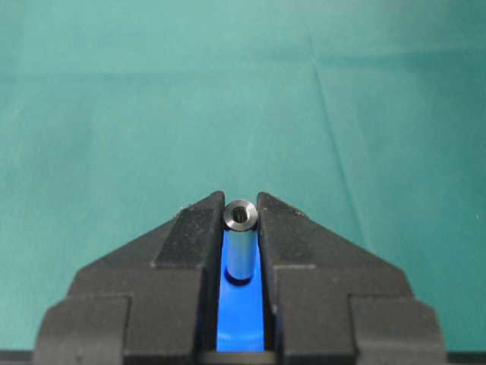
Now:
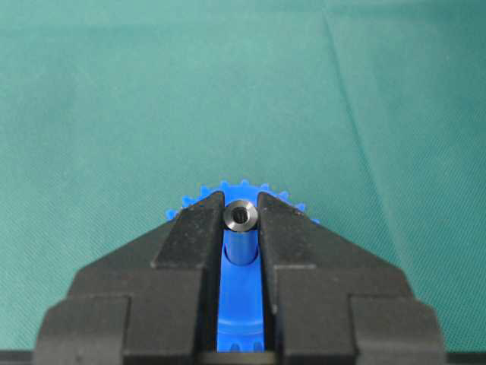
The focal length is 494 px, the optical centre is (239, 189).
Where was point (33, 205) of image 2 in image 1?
[55, 234]
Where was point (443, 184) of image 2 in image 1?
[418, 217]
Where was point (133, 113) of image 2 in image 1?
[143, 152]
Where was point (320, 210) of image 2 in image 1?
hidden
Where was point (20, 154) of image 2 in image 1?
[43, 188]
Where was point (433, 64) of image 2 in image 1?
[411, 109]
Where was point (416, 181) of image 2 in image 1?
[394, 214]
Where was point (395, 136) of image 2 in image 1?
[376, 174]
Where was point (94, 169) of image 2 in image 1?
[109, 202]
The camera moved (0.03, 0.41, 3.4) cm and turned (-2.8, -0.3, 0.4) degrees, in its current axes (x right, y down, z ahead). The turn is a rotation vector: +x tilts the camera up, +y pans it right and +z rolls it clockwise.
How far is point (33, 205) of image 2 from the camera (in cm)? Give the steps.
In image 1: (55, 234)
Lens distortion: small
With the camera's turn undone = (55, 234) rotated by (2.8, 0.3, -0.4) degrees = (59, 211)
Shift in x = 59 - 33 = 26 px
Pixels from centre = 59 - 239 = -180 px
Depth = (focal length × move right - pixels from centre × move ahead) / shift = (494 × 0.03 - (-180) × 3.4) / 26 = (14.82 - (-612)) / 26 = 626.82 / 26 = 24.1 cm
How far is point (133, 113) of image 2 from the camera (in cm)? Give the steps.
In image 1: (143, 152)
Lens distortion: small
With the camera's turn undone = (143, 152) rotated by (2.8, 0.3, -0.4) degrees = (145, 128)
Shift in y = 128 - 113 = 15 px
Pixels from centre = 128 - 189 = -61 px
Depth = (focal length × move down - pixels from centre × move ahead) / shift = (494 × 0.41 - (-61) × 3.4) / 15 = (202.54 - (-207.4)) / 15 = 409.94 / 15 = 27.3 cm
